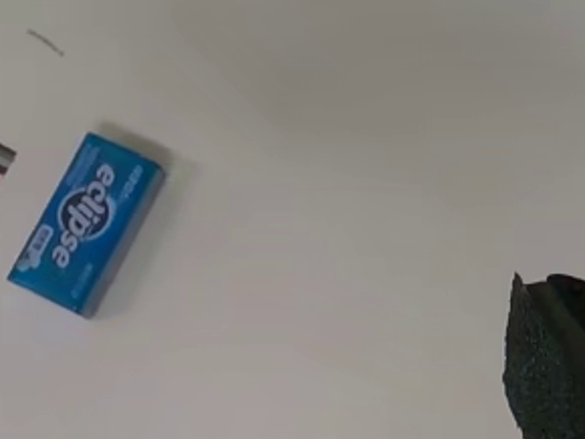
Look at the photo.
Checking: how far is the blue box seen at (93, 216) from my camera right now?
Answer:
It's 353 millimeters away.
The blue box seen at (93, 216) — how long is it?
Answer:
Around 76 millimeters long.
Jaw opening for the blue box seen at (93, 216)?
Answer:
About 40 millimeters across.
